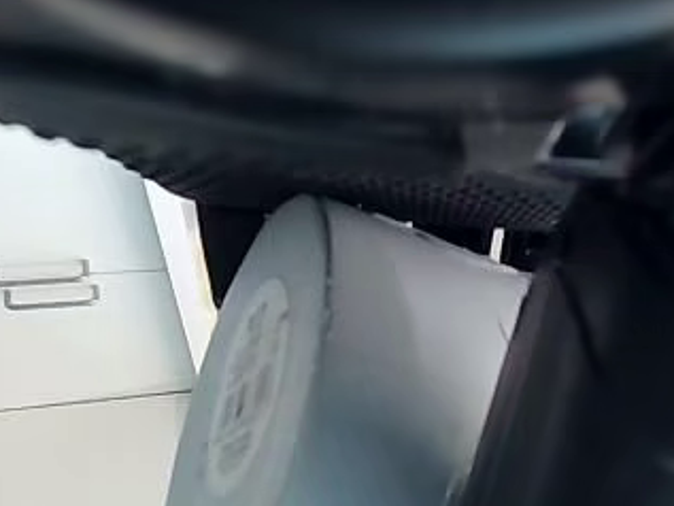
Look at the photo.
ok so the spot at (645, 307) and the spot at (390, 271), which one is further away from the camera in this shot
The spot at (390, 271).
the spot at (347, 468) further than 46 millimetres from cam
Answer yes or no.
Yes.
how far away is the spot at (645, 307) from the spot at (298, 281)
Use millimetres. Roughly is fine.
49 millimetres.
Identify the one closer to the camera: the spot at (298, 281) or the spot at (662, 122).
The spot at (662, 122).
